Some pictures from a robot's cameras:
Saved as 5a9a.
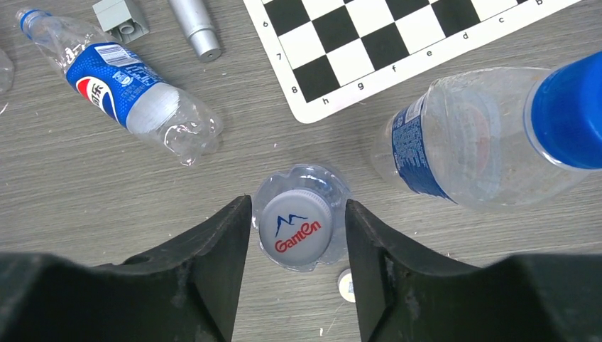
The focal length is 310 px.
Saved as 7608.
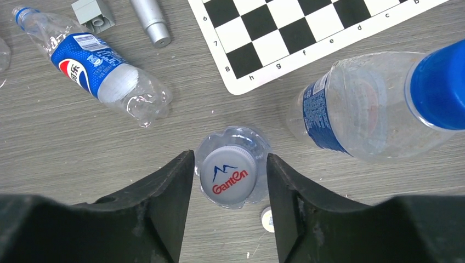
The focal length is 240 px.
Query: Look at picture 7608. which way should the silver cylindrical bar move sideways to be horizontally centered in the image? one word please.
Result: right
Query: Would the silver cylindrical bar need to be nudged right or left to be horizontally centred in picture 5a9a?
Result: right
